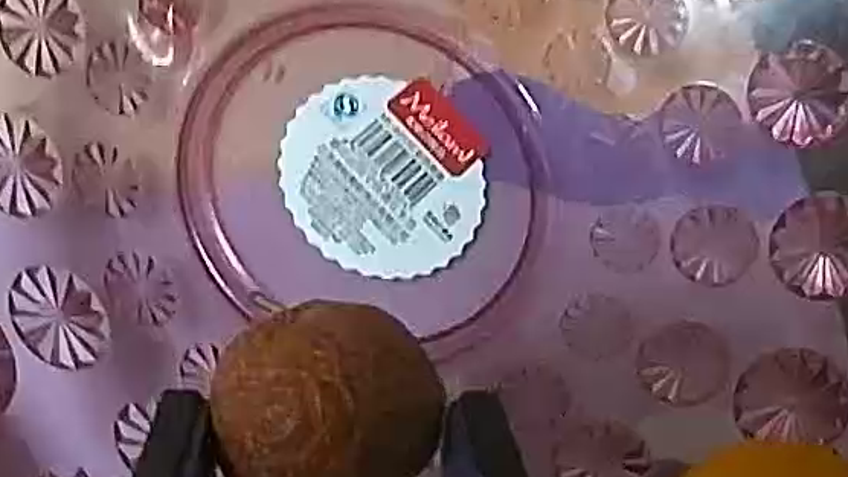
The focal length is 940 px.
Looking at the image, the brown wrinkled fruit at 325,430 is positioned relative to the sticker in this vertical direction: down.
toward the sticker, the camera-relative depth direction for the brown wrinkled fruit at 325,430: farther
